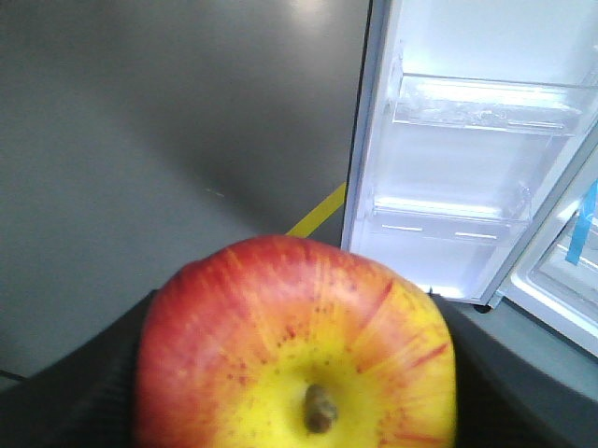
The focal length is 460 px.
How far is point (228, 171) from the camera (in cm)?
156.1
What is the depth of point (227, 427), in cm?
8.4
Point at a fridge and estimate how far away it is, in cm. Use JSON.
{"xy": [472, 189], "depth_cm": 86.6}
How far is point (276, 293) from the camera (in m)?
0.091
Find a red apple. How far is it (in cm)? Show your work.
Location: (283, 341)
Edge pixels: (141, 342), (450, 342)
Size in pixels = 450 - 141 = 309 px
Actual size ≈ 6.1 cm
Depth = focal length · actual size / size in pixels = 460 · 6.1 / 309 = 9.1 cm
